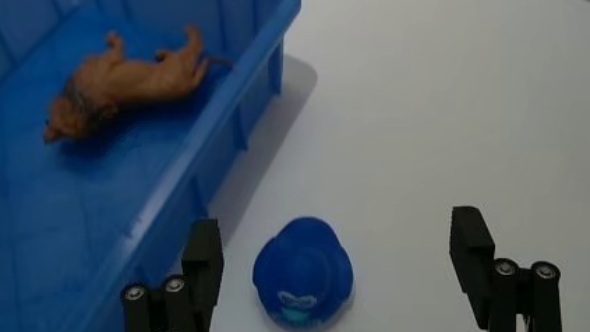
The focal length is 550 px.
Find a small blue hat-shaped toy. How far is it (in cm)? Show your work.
Pixel: (301, 268)
Endpoints: (277, 234), (328, 319)
Span in the image = sqrt((328 - 277)**2 + (319 - 234)**2) = 99 px
Real span ~ 4.4 cm
Depth = focal length * real span / span in the image = 550 * 4.4 / 99 = 24.4 cm
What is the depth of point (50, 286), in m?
0.261
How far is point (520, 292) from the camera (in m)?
0.147
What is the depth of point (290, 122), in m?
0.335
